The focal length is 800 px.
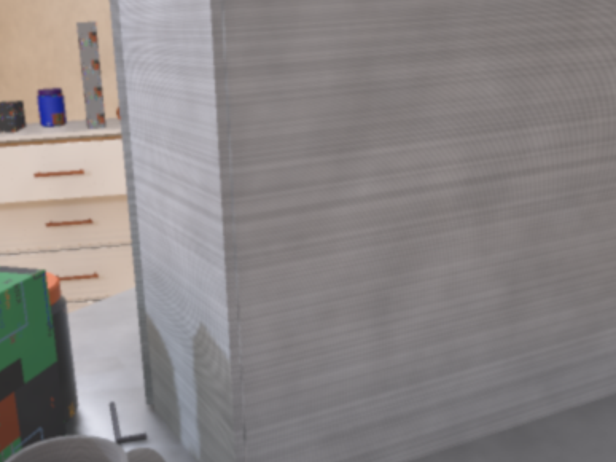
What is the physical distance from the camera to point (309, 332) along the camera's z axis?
0.530 m

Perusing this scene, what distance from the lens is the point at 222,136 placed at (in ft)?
1.548

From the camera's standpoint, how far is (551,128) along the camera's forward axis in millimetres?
598

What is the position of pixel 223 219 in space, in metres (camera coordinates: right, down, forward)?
(-0.052, -0.007, 0.484)

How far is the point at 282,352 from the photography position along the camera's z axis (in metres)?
0.523

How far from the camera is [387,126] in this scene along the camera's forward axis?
1.725ft

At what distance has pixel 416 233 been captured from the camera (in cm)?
55.7

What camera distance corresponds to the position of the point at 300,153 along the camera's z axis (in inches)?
19.57

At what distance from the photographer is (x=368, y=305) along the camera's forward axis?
0.550m

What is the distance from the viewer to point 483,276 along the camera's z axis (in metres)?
0.597
